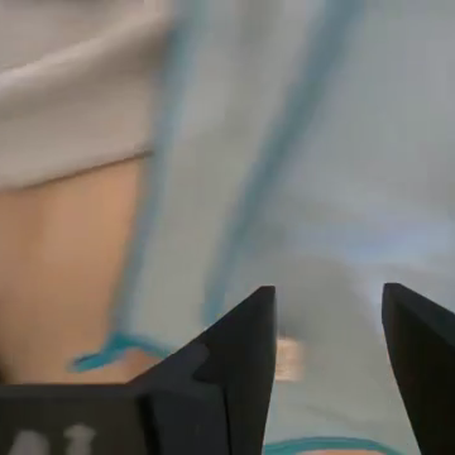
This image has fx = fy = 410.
To move the cloth at (23, 71) closer to the middle of the picture, which way would it have to go, right or left? Answer: Right.
Is the pixel column number of the light blue towel at (391, 138) higher than that of the image's centre column? Answer: Yes.
A person stands in front of the camera, facing it. Which of their hands, left or right, is nearer to the cloth at (23, 71)? Answer: Right.
